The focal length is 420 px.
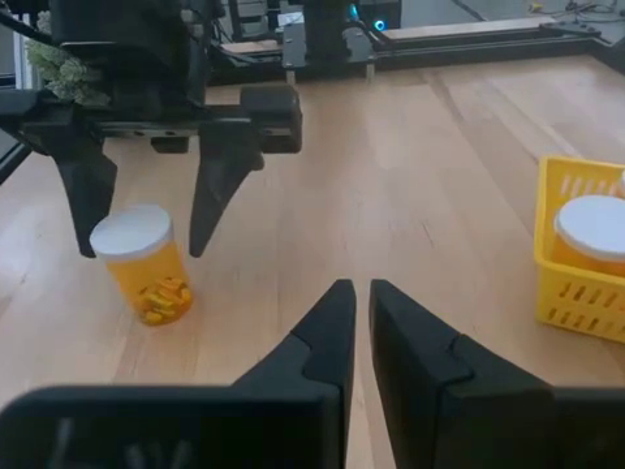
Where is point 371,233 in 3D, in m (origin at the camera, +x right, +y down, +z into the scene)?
(0.046, -0.001, 0.324)

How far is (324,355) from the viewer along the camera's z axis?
6.7 cm

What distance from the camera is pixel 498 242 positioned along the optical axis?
304mm

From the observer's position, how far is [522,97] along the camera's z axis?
0.49m

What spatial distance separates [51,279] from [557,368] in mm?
337

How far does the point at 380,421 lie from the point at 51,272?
259 mm

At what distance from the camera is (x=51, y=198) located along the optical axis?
1.294 feet

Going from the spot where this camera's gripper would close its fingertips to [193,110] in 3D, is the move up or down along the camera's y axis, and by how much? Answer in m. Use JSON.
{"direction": "up", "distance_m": 0.094}

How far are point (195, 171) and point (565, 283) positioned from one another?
32.6cm

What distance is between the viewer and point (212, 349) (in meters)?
0.25

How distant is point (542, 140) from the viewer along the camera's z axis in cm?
41.1

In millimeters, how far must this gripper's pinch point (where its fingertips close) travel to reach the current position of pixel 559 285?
159

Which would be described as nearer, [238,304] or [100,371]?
[100,371]

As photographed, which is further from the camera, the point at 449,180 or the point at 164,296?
the point at 449,180

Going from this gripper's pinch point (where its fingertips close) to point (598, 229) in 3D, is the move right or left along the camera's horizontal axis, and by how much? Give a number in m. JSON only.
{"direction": "right", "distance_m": 0.131}

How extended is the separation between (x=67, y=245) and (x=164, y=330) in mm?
136

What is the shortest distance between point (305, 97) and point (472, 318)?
0.37 meters

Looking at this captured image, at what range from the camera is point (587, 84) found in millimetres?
504

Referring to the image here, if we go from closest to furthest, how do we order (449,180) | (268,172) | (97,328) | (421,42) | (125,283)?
(125,283) < (97,328) < (449,180) < (268,172) < (421,42)

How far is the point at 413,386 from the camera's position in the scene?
74 mm

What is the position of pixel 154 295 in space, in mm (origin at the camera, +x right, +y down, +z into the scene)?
(-94, 36, 255)

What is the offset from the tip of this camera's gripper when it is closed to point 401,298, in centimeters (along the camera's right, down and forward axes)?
(0.6, -0.5, -1.9)

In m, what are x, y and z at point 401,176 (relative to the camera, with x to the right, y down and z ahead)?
(0.081, -0.053, 0.382)

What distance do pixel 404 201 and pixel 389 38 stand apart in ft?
1.27

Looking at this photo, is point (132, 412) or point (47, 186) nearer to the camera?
point (132, 412)

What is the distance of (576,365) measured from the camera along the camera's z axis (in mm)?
226

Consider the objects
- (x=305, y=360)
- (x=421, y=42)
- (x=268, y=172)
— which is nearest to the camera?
(x=305, y=360)
